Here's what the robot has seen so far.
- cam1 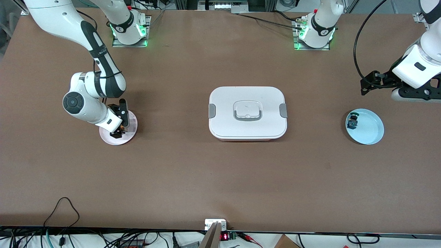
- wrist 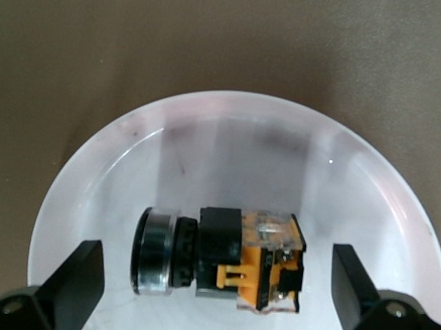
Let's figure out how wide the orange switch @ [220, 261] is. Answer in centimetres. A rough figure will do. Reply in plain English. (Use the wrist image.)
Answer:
The orange switch @ [220, 261] measures 3 cm across.
